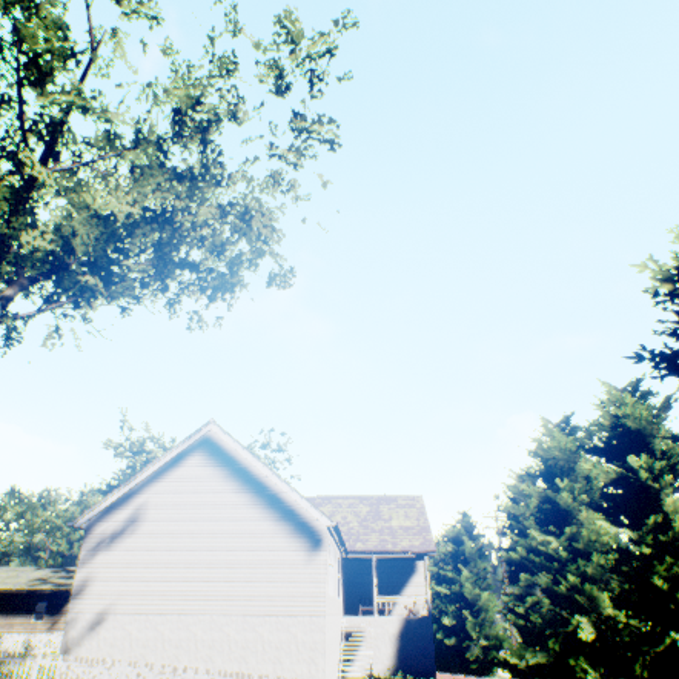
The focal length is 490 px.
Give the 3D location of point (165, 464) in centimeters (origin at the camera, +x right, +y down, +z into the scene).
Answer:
(-772, 560, 2102)

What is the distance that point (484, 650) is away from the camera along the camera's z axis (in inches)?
1401

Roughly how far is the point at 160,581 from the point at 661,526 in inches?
681

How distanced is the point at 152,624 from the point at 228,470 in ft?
21.2

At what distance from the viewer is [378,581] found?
29.3 meters

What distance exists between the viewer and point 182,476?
20.7 m

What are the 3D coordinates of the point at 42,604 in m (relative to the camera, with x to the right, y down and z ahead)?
(-31.07, 27.77, 48.05)

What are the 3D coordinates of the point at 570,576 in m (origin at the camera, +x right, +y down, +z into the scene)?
(8.01, 8.31, 16.63)

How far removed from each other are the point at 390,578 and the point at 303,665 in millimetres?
13590

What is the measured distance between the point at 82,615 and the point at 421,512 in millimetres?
20801

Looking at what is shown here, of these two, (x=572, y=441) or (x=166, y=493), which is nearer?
(x=572, y=441)

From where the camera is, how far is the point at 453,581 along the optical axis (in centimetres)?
3806

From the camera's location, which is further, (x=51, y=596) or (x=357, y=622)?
(x=51, y=596)

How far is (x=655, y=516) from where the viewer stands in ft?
39.9

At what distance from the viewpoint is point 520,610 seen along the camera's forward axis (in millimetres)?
21380

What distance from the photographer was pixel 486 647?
116 ft

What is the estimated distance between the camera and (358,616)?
1030 inches

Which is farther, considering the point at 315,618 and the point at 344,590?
the point at 344,590

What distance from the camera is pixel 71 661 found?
16086 millimetres

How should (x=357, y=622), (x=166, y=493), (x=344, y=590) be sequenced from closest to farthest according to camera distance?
(x=166, y=493) < (x=357, y=622) < (x=344, y=590)

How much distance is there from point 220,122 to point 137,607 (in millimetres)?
17993

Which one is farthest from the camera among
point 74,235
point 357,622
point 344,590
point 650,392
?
point 344,590

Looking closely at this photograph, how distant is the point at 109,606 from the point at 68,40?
18.9 m
